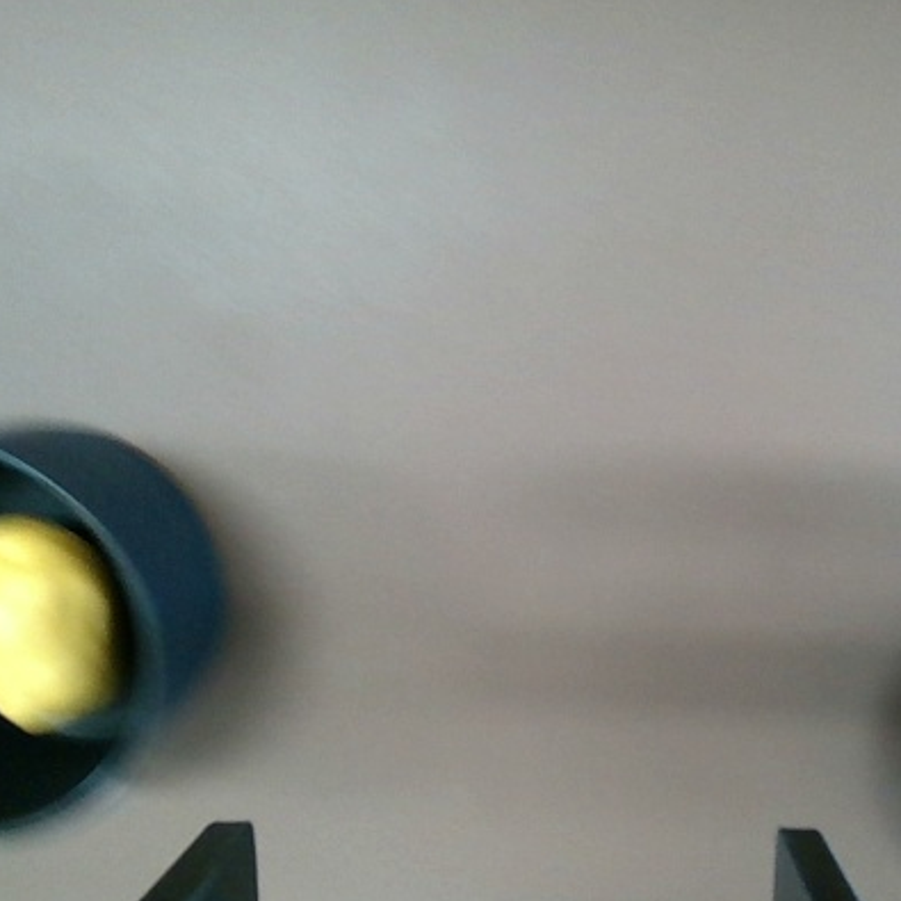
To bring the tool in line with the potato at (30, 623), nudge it left.
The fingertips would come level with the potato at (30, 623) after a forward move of 21.4 cm.
